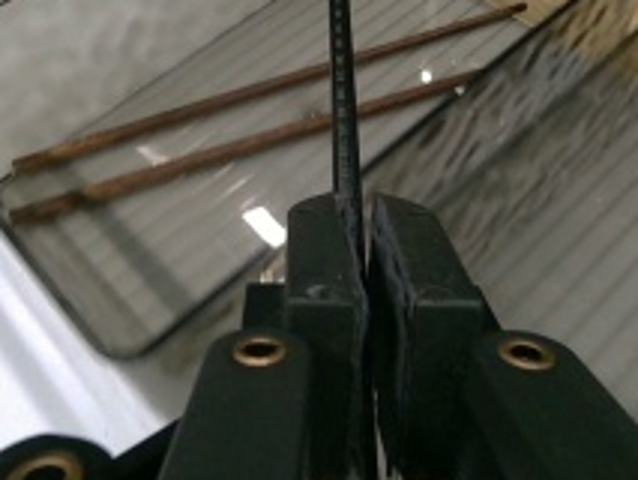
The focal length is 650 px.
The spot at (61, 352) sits 23.9 centimeters from the camera.
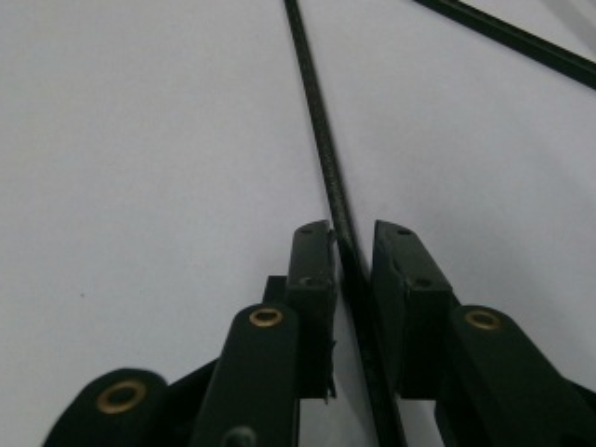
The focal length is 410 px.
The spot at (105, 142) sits 13.1 centimeters from the camera.
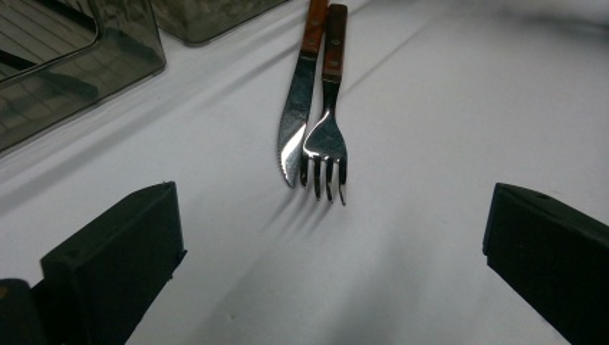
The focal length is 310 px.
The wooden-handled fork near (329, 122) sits 17.9 centimeters from the camera.
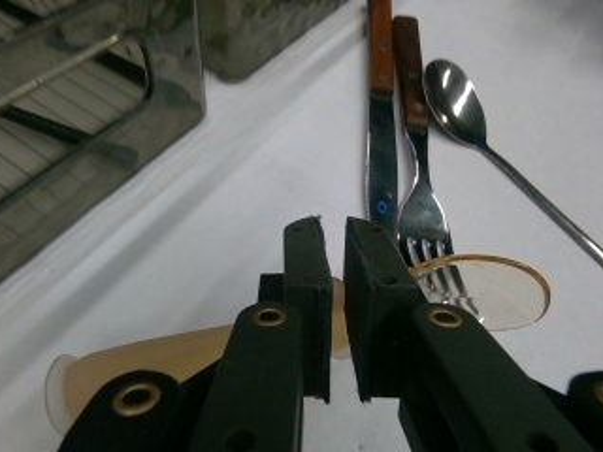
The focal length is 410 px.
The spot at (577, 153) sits 22.5 centimeters from the camera.
